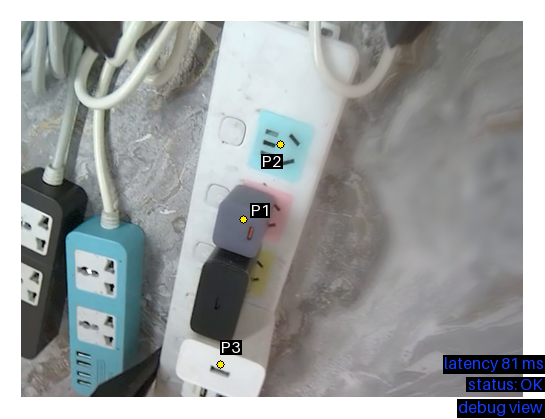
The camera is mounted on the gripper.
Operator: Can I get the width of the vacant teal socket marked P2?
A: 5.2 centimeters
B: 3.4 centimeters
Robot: B
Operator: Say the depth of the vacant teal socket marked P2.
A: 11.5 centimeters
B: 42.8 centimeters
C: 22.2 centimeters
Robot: C
